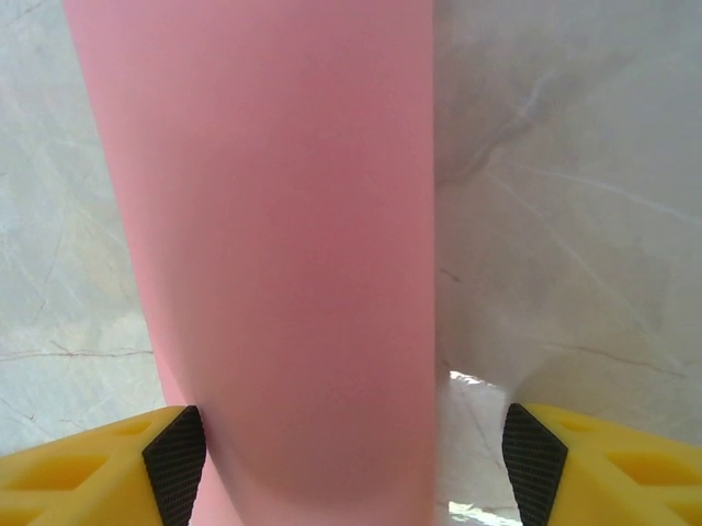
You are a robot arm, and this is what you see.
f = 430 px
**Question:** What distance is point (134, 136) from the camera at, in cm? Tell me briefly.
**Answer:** Maybe 8.8 centimeters.

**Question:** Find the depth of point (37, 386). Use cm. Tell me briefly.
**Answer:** 13.5 centimeters.

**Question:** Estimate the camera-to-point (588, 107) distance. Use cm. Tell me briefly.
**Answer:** Maybe 6.9 centimeters.

